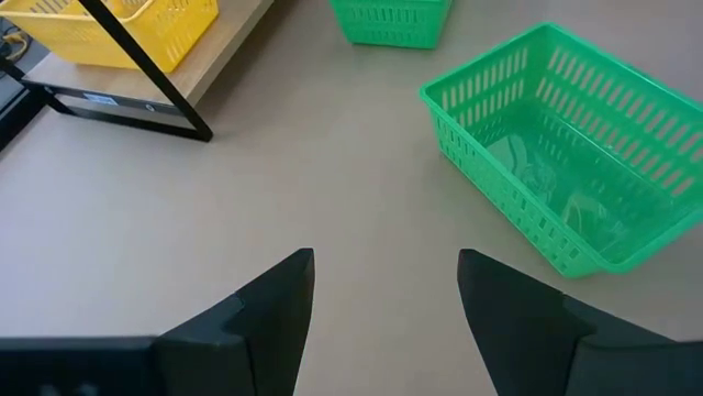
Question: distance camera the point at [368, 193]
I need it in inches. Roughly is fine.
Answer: ~11 in

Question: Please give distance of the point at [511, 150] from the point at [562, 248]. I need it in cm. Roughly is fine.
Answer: ~10 cm

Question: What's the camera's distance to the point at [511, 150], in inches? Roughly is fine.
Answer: ~11 in

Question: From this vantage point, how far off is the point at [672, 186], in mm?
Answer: ~220 mm

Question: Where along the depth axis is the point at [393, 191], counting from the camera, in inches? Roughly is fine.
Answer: ~11 in

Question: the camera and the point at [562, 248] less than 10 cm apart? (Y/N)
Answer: N

